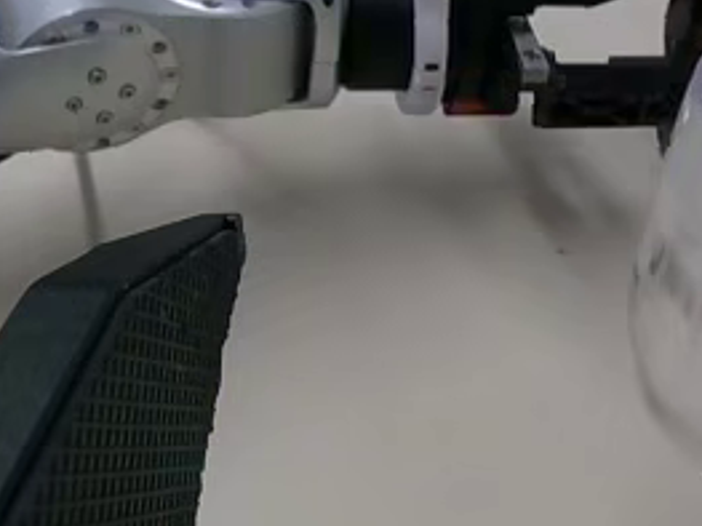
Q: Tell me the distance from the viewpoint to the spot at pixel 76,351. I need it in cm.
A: 7.4 cm
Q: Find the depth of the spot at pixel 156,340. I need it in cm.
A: 8.3 cm
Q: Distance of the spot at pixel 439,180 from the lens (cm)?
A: 41.5 cm
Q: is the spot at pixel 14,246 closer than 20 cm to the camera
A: No
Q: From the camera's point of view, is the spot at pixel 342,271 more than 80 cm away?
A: No
